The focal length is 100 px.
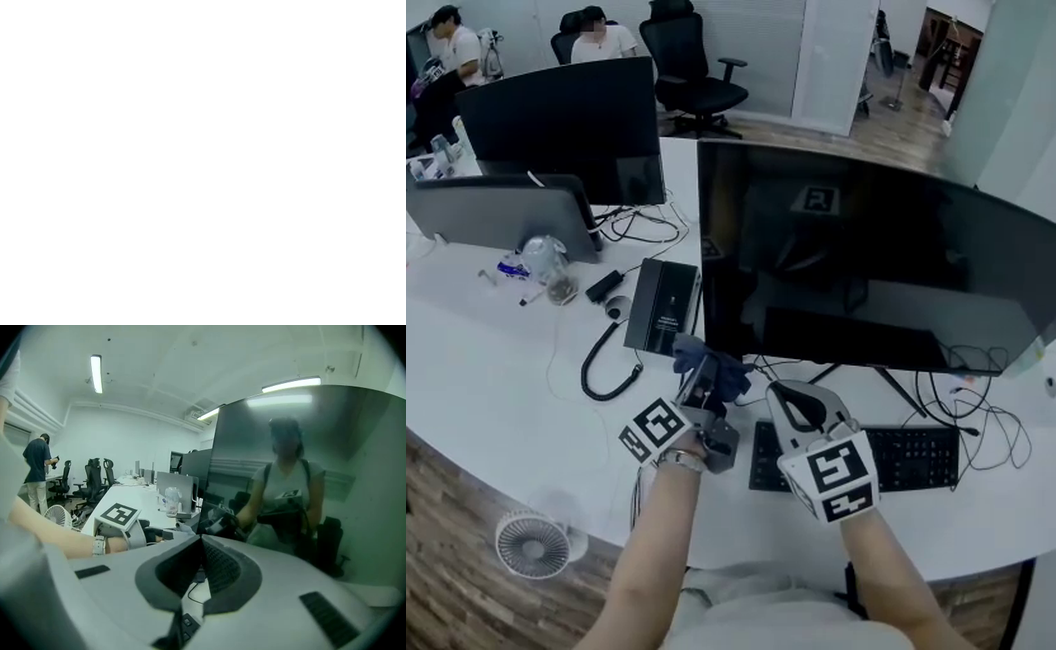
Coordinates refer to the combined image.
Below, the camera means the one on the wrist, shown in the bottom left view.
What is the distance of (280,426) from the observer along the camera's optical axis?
0.136 meters

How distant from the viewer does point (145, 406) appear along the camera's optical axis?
2.600 metres

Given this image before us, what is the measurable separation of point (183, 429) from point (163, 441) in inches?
36.26

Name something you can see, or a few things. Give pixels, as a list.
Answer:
- monitor (313, 476)

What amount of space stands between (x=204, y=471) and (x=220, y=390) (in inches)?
124.98

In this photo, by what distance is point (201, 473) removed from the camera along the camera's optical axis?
76.9cm

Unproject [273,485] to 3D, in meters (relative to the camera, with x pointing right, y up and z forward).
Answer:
(0.111, 0.003, 0.146)

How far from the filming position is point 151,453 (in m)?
3.115

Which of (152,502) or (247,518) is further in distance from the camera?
(152,502)

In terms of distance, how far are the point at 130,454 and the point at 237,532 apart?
3601 millimetres

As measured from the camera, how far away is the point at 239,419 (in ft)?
0.633

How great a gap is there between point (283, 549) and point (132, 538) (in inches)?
8.99

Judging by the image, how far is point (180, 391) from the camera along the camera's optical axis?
2361 millimetres

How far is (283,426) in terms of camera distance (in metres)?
0.132

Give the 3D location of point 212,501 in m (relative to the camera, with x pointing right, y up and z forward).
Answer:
(0.021, -0.032, 0.230)

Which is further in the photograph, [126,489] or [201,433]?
[201,433]

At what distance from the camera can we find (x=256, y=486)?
0.544ft

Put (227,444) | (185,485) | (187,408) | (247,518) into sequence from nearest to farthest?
1. (247,518)
2. (227,444)
3. (185,485)
4. (187,408)
